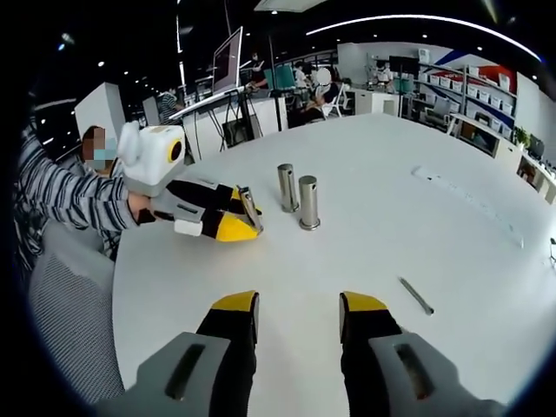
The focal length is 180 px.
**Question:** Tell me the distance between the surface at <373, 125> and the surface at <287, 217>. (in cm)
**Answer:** I'd say 58.3 cm.

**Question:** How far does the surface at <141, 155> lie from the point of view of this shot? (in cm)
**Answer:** Looks like 13.0 cm.

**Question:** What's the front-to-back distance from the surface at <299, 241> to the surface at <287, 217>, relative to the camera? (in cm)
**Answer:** About 3.4 cm.

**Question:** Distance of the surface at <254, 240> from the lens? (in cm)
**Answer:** 22.4 cm, roughly.

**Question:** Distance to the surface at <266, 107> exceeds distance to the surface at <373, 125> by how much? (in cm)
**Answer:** 112.7 cm, approximately.

